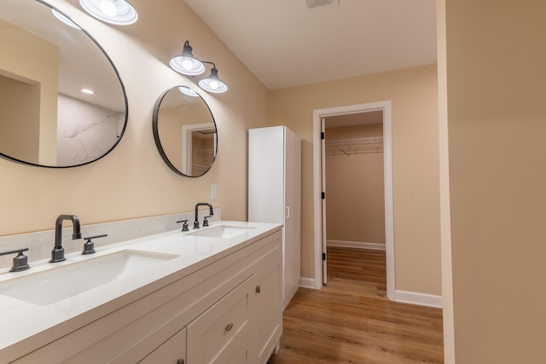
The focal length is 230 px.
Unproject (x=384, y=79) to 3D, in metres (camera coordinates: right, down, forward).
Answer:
(1.26, -1.16, 2.64)

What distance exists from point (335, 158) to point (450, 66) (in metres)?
3.84

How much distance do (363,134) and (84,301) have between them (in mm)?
4744

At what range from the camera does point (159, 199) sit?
1.42m

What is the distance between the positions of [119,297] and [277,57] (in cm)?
240

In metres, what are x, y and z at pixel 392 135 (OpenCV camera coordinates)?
(1.32, -0.52, 2.60)

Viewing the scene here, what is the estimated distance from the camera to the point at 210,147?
1.87m

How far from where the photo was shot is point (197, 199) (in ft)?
5.75

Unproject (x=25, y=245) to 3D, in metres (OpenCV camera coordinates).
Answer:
(-0.89, 0.23, 0.84)

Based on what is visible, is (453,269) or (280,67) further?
(280,67)

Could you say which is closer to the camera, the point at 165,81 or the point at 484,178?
the point at 484,178

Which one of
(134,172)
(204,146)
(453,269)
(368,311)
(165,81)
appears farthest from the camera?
(368,311)

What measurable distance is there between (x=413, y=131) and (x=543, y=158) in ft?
5.62

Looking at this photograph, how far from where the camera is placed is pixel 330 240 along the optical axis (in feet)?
15.8

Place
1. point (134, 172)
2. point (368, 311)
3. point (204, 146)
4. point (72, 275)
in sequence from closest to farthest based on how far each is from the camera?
point (72, 275) → point (134, 172) → point (204, 146) → point (368, 311)

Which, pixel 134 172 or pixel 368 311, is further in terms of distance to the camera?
pixel 368 311

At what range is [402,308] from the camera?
2361mm

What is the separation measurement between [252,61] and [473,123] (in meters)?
2.06

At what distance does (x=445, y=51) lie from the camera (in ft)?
3.36

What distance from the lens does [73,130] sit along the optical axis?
3.28 feet

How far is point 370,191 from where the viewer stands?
4.52 metres

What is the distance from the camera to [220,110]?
80.6 inches

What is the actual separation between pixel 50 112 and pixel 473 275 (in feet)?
6.07
